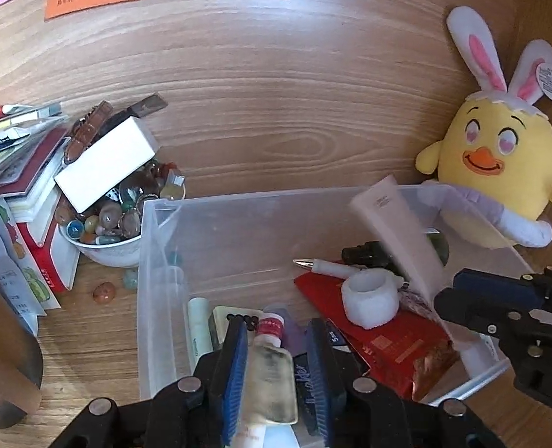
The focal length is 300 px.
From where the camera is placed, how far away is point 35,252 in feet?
0.528

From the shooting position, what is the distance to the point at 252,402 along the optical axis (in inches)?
4.68

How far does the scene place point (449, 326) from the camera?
17.0 centimetres

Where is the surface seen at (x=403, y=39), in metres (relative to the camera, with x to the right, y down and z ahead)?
(0.131, -0.198, 0.250)

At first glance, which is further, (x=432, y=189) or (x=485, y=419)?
(x=432, y=189)

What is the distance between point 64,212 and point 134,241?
0.068m

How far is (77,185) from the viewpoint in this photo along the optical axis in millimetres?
175

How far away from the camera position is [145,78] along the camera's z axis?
0.216 m

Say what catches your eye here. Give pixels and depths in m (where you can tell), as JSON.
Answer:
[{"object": "white box", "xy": [106, 166], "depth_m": 0.179}, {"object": "white tape roll", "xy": [370, 298], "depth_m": 0.178}, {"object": "pale cosmetic tube", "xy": [396, 240], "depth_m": 0.153}, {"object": "red label", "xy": [270, 326], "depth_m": 0.162}, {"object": "clear plastic bin", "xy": [250, 200]}, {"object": "loose marble", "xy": [104, 290], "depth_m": 0.203}]

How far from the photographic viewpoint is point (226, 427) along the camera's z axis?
6.5cm

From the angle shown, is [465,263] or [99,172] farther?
[465,263]

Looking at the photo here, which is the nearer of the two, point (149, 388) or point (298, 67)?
point (149, 388)

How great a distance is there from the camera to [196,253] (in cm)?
21.0

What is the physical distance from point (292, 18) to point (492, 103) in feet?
0.709

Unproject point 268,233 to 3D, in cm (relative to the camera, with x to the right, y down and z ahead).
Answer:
(-0.6, 0.6, 21.4)

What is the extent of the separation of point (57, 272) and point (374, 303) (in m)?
0.224

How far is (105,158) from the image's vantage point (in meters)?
0.177

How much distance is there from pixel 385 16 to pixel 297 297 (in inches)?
11.03
